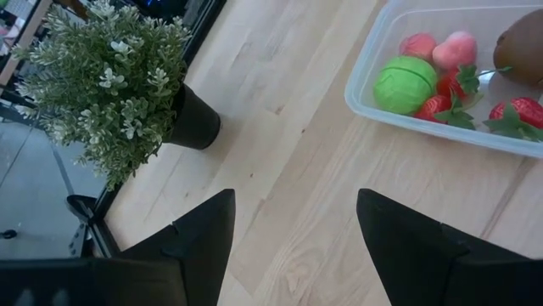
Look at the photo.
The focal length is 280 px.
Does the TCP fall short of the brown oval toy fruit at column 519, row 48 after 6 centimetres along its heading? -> yep
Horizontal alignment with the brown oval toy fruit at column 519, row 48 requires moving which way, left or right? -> right
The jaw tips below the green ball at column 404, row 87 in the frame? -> yep
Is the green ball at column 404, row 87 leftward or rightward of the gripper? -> right
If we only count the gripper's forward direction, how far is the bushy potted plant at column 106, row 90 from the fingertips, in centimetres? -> 16.8 centimetres
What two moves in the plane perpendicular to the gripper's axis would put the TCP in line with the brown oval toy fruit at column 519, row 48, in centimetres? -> right by 15.9 centimetres and up by 6.1 centimetres
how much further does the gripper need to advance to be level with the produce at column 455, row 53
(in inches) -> 5.8 inches
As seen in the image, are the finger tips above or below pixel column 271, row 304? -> above
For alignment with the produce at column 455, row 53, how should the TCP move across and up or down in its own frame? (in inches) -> right by 5.6 inches and up by 2.3 inches
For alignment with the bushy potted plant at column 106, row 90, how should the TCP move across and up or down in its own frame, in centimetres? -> left by 17.0 centimetres and up by 2.5 centimetres
